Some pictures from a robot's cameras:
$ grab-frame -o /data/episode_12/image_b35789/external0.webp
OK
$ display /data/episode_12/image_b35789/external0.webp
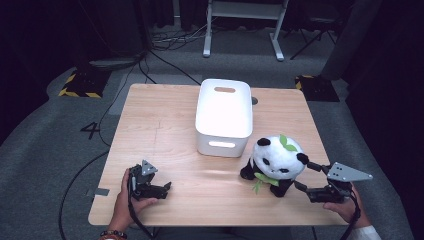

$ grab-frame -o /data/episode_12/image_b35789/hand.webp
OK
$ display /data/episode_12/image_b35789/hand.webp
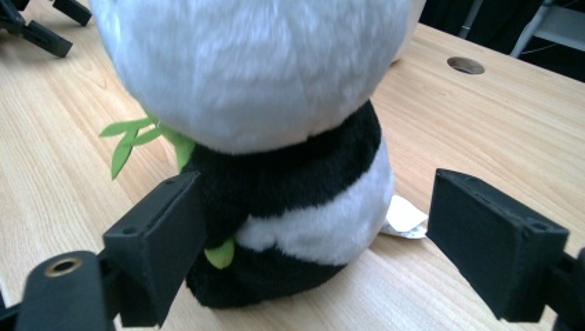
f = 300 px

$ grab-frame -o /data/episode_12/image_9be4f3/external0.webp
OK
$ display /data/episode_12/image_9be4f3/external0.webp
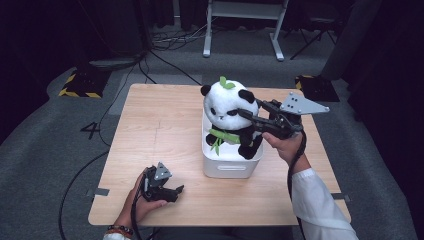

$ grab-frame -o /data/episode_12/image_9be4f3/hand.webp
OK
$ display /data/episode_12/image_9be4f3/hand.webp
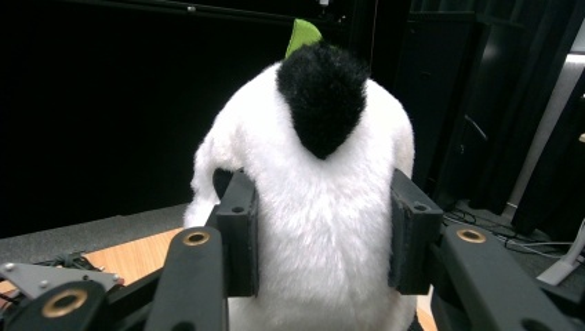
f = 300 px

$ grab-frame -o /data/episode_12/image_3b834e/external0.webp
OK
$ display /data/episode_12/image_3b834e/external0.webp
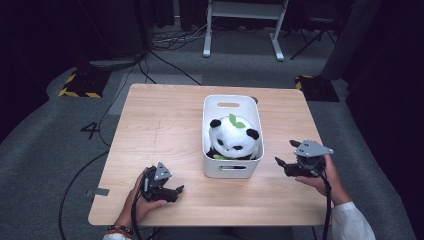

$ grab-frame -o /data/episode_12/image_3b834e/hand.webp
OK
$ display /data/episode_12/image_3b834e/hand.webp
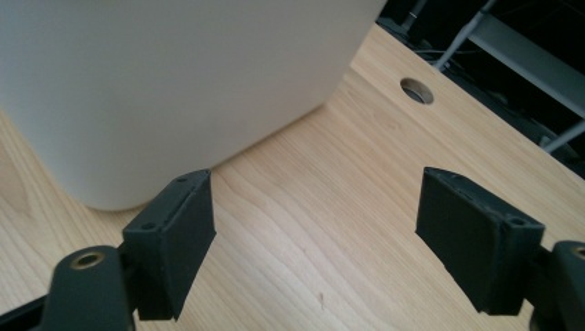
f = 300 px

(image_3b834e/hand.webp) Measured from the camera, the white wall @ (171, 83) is 12.7 cm away.
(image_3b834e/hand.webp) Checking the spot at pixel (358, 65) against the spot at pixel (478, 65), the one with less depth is the spot at pixel (358, 65).
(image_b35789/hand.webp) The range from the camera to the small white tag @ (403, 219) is 22.6 cm.
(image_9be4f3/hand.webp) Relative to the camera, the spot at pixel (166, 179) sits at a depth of 130.0 cm.
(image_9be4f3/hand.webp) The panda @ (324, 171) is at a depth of 8.0 cm.
